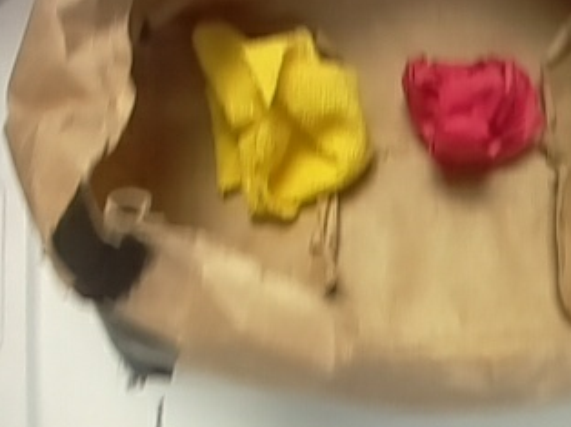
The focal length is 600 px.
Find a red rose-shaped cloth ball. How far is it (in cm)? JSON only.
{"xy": [471, 111], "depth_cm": 23.8}
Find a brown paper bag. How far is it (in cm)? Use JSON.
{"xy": [413, 362], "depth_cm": 13.6}
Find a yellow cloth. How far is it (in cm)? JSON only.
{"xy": [282, 117], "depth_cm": 24.0}
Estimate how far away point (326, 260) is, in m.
0.263
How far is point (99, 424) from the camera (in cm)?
26.1
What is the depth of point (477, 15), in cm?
28.3
